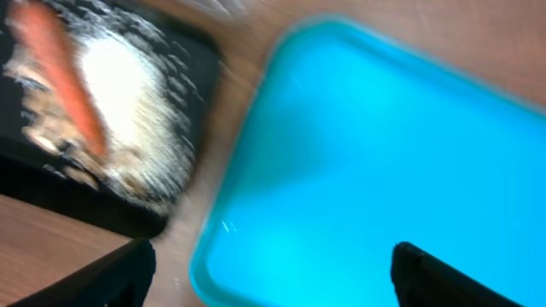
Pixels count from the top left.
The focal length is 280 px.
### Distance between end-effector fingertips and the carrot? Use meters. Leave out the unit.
0.262

